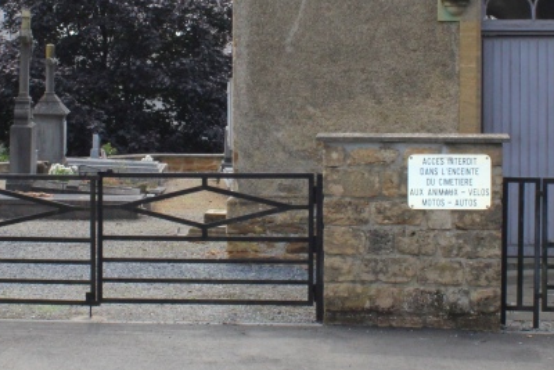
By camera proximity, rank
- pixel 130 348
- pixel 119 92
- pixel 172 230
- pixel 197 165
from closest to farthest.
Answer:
pixel 130 348 < pixel 172 230 < pixel 197 165 < pixel 119 92

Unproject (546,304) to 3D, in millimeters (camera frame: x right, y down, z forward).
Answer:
(1966, 868, 8442)

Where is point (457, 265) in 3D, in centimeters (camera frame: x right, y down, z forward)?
(129, 57, 823)

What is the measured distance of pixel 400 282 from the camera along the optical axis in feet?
27.2

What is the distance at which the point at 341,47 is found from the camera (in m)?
11.4

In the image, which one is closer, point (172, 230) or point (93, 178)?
point (93, 178)

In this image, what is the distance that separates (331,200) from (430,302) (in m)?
1.02

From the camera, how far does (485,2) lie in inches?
457

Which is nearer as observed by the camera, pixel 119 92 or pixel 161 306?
pixel 161 306

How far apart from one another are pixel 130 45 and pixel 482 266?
67.7 feet

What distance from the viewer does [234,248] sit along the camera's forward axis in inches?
462

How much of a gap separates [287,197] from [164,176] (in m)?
3.00

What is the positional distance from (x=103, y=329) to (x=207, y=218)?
444 cm

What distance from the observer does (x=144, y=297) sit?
9.53 meters

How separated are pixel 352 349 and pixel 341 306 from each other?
706 millimetres

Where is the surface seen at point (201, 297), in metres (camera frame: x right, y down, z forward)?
(-0.63, 0.94, 9.61)

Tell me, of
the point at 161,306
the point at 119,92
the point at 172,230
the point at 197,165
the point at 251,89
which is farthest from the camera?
the point at 119,92

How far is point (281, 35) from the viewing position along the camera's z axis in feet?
37.5

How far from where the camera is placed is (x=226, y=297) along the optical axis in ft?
31.4

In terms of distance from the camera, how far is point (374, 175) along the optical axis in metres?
8.25

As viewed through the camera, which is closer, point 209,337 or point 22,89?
point 209,337

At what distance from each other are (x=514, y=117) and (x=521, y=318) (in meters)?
3.48

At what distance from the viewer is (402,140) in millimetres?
8172
